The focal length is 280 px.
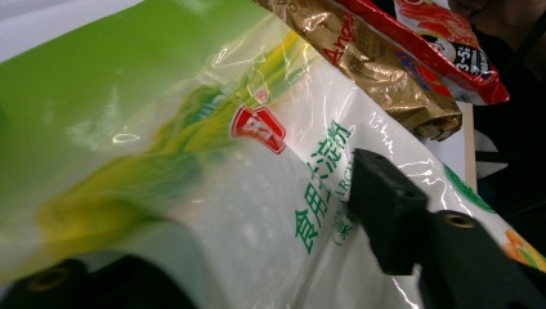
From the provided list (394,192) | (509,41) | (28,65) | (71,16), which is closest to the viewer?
(394,192)

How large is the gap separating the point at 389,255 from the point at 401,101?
0.119m

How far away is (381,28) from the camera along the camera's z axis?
0.693 ft

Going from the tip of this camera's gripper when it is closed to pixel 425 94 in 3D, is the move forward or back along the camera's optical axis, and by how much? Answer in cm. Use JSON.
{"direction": "forward", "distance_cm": 6.1}

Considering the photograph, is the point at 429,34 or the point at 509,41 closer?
the point at 429,34

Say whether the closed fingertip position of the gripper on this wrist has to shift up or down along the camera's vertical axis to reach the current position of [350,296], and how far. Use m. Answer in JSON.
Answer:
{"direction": "down", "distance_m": 0.039}

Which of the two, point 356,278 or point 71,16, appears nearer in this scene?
point 356,278

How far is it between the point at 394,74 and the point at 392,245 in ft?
0.434

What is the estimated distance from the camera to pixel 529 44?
32.6cm

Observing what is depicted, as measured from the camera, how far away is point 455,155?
0.684 ft

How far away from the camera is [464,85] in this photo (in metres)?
0.218

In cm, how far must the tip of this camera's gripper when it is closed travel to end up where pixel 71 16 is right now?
12.3

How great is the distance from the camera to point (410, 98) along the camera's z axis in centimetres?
16.9

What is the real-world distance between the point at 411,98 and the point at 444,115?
0.024m

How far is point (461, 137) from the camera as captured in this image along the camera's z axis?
0.228 meters

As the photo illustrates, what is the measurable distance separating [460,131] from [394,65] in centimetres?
10.3

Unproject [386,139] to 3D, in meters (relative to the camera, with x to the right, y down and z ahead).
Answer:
(0.050, -0.006, 0.121)

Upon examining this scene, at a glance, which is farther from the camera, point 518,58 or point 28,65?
point 518,58

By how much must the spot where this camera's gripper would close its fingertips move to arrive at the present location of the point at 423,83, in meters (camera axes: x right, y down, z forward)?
(0.087, -0.053, 0.067)

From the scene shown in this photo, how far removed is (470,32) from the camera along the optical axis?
247 mm

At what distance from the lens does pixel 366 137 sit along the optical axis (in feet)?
0.386

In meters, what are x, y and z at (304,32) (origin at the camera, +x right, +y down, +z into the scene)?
(0.019, -0.069, 0.159)

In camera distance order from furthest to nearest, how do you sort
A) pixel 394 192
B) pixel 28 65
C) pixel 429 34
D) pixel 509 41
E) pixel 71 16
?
1. pixel 509 41
2. pixel 429 34
3. pixel 71 16
4. pixel 28 65
5. pixel 394 192

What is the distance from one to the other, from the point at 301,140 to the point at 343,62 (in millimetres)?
81

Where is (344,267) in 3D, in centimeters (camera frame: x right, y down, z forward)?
(2.4, 3.7, 9.1)

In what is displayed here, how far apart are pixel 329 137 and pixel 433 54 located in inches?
6.50

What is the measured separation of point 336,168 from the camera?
0.336ft
